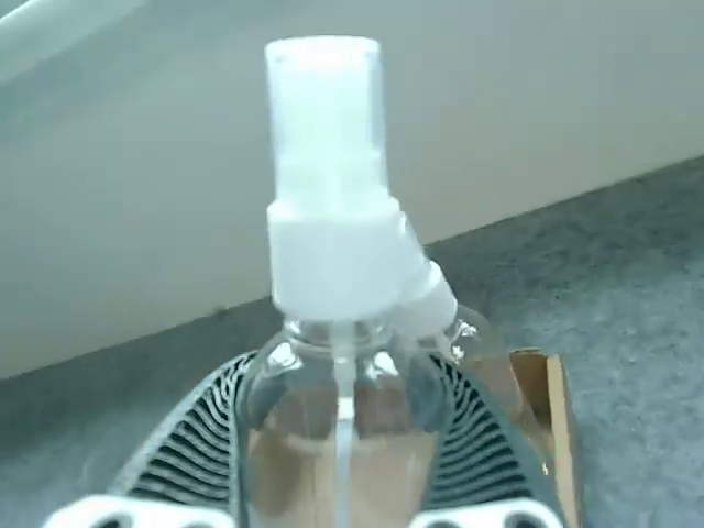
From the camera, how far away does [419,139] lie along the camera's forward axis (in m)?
0.36

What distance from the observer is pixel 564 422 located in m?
0.19

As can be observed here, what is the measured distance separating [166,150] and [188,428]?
336 millimetres

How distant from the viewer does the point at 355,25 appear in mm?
324

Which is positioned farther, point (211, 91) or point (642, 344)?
point (211, 91)

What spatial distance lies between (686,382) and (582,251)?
0.380 ft

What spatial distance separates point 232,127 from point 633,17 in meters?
0.28

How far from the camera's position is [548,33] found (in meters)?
0.32

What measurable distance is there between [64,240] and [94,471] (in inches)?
7.88

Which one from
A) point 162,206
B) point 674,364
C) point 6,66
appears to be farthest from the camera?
point 162,206

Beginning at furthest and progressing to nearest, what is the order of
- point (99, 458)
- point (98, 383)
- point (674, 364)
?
point (98, 383) > point (99, 458) > point (674, 364)

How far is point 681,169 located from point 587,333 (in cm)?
16.4

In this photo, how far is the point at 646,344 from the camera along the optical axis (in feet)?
0.81

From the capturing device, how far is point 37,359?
522 millimetres

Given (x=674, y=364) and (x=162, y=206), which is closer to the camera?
(x=674, y=364)

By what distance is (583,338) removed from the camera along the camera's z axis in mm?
267

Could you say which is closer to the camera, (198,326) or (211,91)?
(211,91)

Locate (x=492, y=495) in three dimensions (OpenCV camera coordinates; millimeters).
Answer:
(20, 37, 80)

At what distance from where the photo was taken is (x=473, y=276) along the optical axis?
1.140ft

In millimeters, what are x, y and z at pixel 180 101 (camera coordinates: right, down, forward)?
(-133, -118, 359)

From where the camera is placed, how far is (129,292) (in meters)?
0.46

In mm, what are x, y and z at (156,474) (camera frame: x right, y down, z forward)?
(-33, 34, 80)

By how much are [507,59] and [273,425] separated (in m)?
0.31
